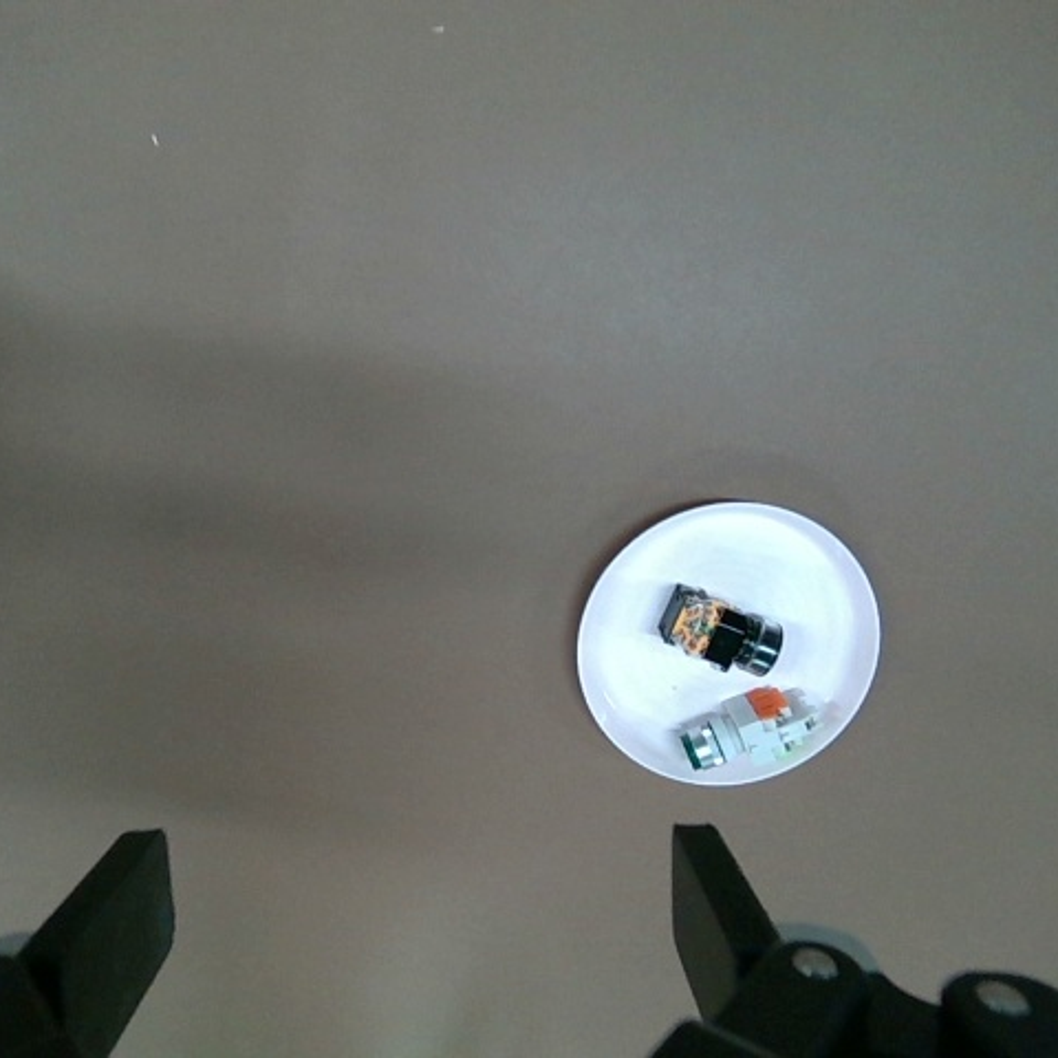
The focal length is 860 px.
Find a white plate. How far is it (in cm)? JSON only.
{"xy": [759, 556], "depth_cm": 51.5}
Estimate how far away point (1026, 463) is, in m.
0.505
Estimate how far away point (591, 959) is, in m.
0.593
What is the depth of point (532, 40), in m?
0.454
